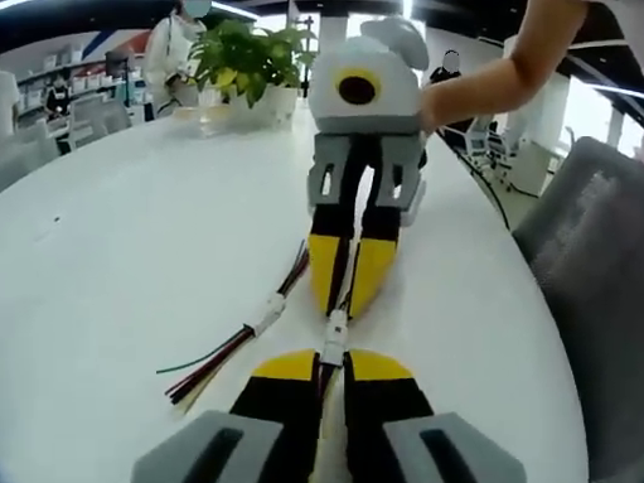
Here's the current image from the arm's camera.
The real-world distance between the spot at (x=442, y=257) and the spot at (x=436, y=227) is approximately 58mm.
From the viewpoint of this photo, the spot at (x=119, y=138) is 673mm away.
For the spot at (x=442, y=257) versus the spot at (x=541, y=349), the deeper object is the spot at (x=442, y=257).
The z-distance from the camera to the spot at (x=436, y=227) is 283mm.
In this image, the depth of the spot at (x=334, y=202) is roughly 169mm.
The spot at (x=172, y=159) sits 441mm from the camera.
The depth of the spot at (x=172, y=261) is 206mm.
